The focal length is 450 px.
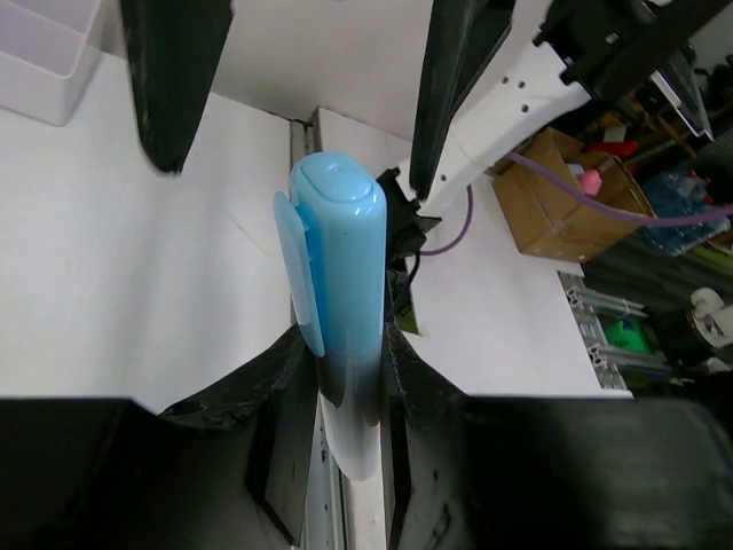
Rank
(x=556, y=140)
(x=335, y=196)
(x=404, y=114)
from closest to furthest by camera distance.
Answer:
(x=335, y=196), (x=404, y=114), (x=556, y=140)

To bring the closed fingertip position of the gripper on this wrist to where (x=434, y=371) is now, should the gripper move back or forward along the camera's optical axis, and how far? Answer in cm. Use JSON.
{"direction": "back", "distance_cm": 5.2}

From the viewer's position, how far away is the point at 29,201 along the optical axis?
0.433 meters

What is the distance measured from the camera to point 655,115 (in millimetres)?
3445

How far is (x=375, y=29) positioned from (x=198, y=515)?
70.6 cm

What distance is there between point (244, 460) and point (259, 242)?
1.675 ft

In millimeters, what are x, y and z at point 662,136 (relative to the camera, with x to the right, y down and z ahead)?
(2369, -1138, 3560)

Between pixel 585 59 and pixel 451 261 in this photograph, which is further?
pixel 451 261

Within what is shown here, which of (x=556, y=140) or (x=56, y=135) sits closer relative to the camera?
(x=56, y=135)

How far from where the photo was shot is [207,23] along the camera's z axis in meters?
0.117

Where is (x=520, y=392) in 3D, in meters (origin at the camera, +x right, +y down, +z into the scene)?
(0.227, 0.167, 0.661)

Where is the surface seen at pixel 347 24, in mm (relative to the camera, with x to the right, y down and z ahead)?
(-27, -361, 634)

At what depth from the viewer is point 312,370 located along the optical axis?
0.125 meters

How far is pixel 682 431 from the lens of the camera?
1.28 inches

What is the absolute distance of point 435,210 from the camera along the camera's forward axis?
49.7cm

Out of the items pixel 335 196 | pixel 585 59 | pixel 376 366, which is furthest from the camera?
pixel 585 59

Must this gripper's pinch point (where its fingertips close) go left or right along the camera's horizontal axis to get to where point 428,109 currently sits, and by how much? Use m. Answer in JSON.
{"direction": "right", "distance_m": 0.020}

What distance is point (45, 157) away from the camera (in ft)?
1.525

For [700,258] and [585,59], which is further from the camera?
[700,258]

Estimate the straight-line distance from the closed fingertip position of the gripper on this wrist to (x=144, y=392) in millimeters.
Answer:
329

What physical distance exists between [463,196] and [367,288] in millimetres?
793

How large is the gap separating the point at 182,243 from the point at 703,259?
4873 mm

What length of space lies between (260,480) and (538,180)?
85.1cm

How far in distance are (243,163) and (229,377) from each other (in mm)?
558

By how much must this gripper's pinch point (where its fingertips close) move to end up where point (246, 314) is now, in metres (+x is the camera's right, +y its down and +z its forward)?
(-0.126, 0.022, 0.345)

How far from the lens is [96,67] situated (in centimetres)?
55.8

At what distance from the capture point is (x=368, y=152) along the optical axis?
75.2 cm
